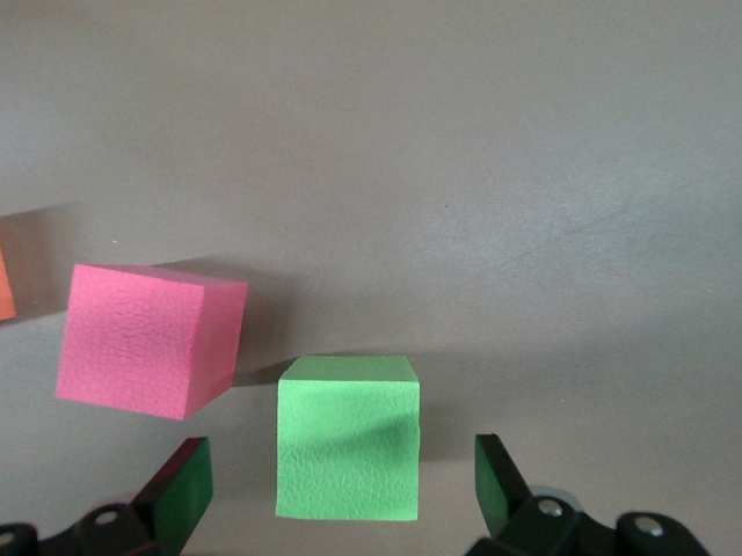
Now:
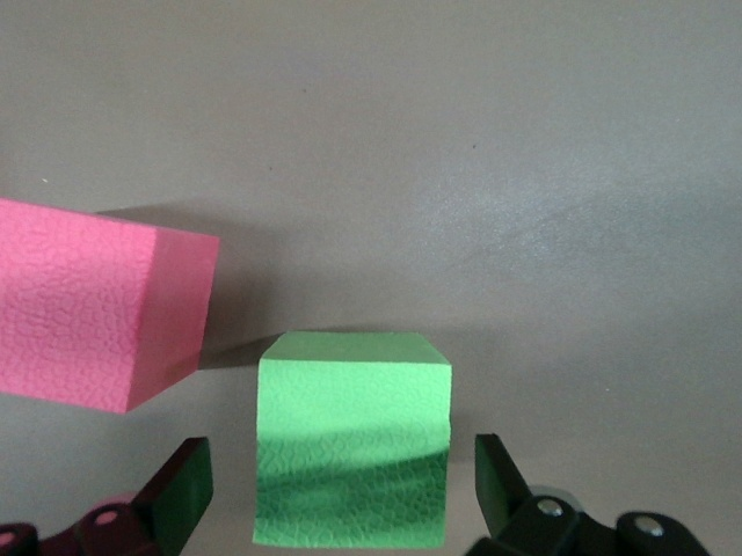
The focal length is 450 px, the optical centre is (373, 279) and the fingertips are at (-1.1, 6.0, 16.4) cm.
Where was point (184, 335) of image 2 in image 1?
[223, 361]
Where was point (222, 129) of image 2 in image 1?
[248, 198]
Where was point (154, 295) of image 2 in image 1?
[202, 333]
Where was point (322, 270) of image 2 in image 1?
[328, 307]
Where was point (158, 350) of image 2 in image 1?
[204, 373]
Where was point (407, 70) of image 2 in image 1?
[392, 146]
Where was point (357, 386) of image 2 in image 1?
[350, 399]
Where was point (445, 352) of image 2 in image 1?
[423, 371]
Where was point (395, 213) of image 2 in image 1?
[385, 261]
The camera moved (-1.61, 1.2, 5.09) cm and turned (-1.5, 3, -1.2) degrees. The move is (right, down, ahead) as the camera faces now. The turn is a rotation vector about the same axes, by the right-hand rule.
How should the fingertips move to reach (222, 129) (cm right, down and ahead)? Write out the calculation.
In image 1: (248, 198)
Lens distortion: small
Corrected for the turn = (248, 198) rotated by (1.5, -3, 1.2) degrees = (223, 181)
Shift in y = 181 − 129 = 52 px
Pixels from centre = 181 − 279 = -98 px
Depth = (focal length × move down − pixels from centre × move ahead) ÷ shift = (450 × 1.2 − (-98) × 5.09) ÷ 52 = (540 − (-498.82)) ÷ 52 = 1038.82 ÷ 52 = 20.0 cm
Right of the camera = (x − centre x) × depth ÷ focal length = (222 − 373) × 20.0 ÷ 450 = -6.7 cm
Down from the camera = (y − centre y) × depth ÷ focal length = (129 − 279) × 20.0 ÷ 450 = -6.7 cm
From the fingertips = (right, down, depth) − fingertips = (-6.7, -6.7, 20.0) − (-1.1, 6.0, 16.4) = (-5.6, -12.7, 3.6) cm
Would the fingertips close on that exact spot? no
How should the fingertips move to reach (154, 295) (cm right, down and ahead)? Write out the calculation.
In image 1: (202, 333)
Lens distortion: small
Corrected for the turn = (202, 333) rotated by (1.5, -3, 1.2) degrees = (174, 318)
Shift in y = 318 − 295 = 23 px
Pixels from centre = 318 − 279 = 39 px
Depth = (focal length × move down − pixels from centre × move ahead) ÷ shift = (450 × 1.2 − 39 × 5.09) ÷ 23 = (540 − 198.51) ÷ 23 = 341.49 ÷ 23 = 14.8 cm
Right of the camera = (x − centre x) × depth ÷ focal length = (154 − 373) × 14.8 ÷ 450 = -7.2 cm
Down from the camera = (y − centre y) × depth ÷ focal length = (295 − 279) × 14.8 ÷ 450 = 0.5 cm
From the fingertips = (right, down, depth) − fingertips = (-7.2, 0.5, 14.8) − (-1.1, 6.0, 16.4) = (-6.1, -5.5, -1.6) cm
Would the fingertips close on that exact spot? no
